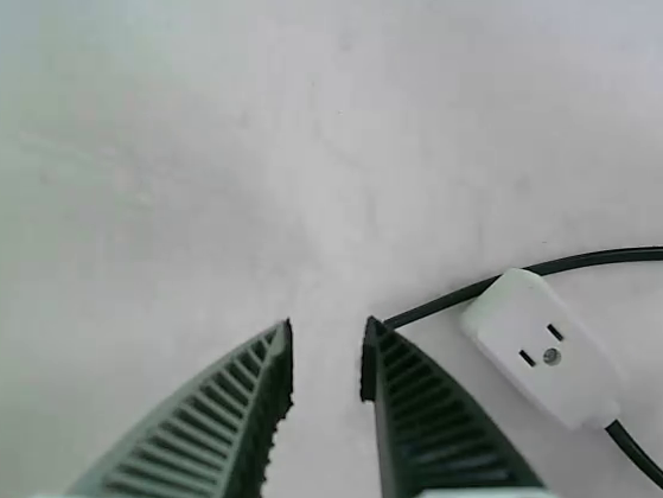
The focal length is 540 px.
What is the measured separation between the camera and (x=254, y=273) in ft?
0.574

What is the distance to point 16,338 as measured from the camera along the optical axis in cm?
17.1

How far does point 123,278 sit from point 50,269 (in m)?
0.024

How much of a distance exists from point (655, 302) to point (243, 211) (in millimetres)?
137

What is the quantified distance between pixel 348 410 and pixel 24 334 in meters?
0.107

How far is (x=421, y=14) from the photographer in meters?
0.174

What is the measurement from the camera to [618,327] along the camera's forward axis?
0.180 m

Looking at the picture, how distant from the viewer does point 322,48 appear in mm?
175

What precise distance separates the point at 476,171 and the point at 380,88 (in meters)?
0.041

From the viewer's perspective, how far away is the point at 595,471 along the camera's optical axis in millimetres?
181

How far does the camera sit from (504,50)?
17.5 cm

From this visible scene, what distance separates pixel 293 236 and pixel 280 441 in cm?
6.6

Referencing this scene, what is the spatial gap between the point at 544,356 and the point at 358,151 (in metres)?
0.085

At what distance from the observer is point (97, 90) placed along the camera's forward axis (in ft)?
0.565

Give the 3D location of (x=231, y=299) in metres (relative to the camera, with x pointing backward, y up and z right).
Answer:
(-0.174, -0.016, -0.032)

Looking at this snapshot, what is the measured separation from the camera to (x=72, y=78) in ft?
0.563

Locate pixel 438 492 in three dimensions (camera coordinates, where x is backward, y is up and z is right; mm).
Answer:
(-80, -35, 15)

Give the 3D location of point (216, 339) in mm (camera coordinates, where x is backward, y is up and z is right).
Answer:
(-174, -29, -37)
